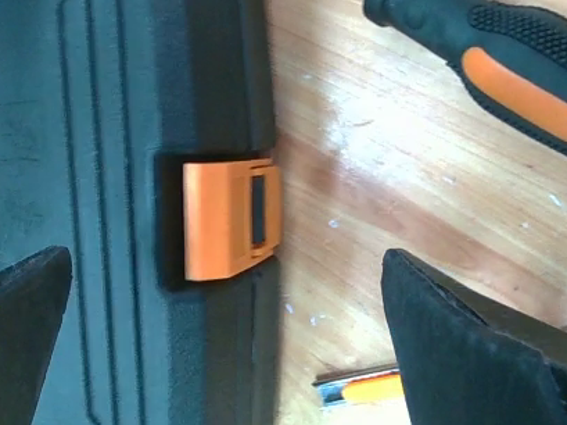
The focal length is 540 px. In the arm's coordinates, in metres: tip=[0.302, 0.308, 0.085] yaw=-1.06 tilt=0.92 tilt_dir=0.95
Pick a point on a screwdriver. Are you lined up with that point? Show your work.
Screwdriver: at (530, 65)
Spot straight below the gripper: (316, 231)
Gap right in the picture ≈ 0.073 m
Gap up in the picture ≈ 0.053 m
Picture right, in the arm's axes = (cos(yaw), sin(yaw)) = (cos(-1.06), sin(-1.06)) = (0.489, -0.872)
Picture up, in the arm's axes = (-sin(yaw), cos(yaw)) = (0.872, 0.489)
Move = gap right · picture right + gap up · picture up = 0.073 · (0.489, -0.872) + 0.053 · (0.872, 0.489) = (0.082, -0.038) m
New position = tip + move = (0.302, 0.308) + (0.082, -0.038) = (0.384, 0.270) m
Distance to move = √(0.082² + (-0.038)²) = 0.090 m
Lined up (within 0.02 m)? 0.090 ≥ 0.02, so no
